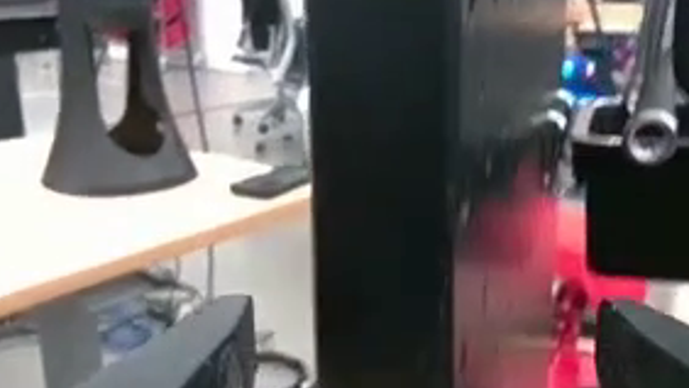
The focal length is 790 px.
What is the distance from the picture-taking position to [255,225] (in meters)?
1.186

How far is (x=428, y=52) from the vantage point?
3.88 inches

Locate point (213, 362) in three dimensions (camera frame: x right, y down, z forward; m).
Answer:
(-0.014, 0.018, 0.084)

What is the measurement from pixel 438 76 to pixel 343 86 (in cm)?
1.2

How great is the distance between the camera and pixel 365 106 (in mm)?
102

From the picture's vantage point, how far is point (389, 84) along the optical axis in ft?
0.330

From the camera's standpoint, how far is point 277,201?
4.066 feet

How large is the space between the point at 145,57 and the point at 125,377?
4.274ft

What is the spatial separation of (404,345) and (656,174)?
0.207 m

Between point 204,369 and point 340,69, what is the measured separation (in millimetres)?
42

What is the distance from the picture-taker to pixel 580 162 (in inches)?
11.54

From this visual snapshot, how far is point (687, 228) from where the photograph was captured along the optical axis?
11.37 inches

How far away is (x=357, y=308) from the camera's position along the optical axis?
110mm

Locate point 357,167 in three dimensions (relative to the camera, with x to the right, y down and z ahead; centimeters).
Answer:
(0.2, -0.4, 10.5)

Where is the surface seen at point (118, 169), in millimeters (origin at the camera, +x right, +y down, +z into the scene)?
(-360, -39, 1279)

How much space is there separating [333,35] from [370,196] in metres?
0.022

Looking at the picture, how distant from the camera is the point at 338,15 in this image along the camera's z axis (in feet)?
0.327
